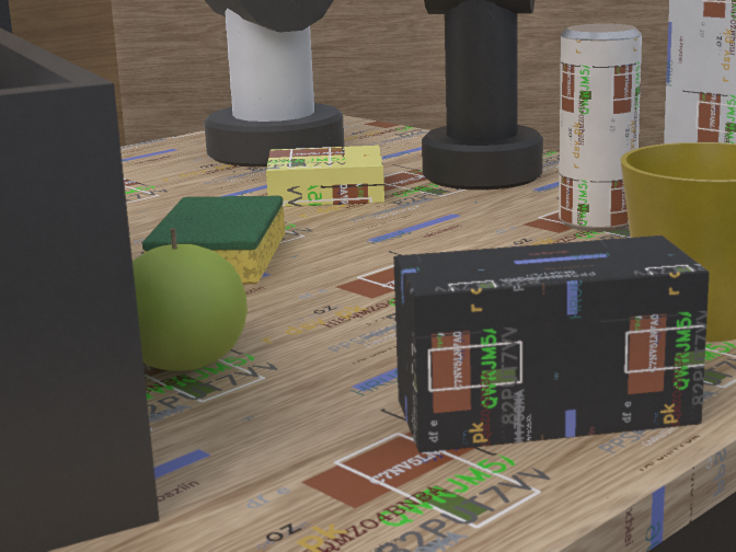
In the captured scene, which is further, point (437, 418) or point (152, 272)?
point (152, 272)

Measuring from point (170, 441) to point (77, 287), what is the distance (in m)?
0.128

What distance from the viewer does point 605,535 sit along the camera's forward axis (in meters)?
0.469

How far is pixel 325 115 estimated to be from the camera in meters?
1.072

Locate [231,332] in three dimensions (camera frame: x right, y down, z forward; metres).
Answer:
(-0.067, 0.028, 0.608)

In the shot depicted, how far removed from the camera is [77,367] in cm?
44.7

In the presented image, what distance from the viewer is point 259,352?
64.3cm

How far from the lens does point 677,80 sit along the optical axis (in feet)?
2.372

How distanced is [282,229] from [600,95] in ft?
0.754

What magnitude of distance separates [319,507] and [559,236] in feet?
1.271

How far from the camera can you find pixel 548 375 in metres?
0.521

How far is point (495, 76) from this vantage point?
0.936 m

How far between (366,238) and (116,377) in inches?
15.54

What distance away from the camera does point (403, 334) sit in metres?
0.541

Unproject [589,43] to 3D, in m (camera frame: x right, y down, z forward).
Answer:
(0.143, -0.150, 0.786)

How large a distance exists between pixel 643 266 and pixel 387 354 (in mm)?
160

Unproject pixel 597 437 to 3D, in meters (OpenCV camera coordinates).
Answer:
(0.100, 0.070, 0.531)

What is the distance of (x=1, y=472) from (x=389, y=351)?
241 millimetres

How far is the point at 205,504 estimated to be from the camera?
49.0cm
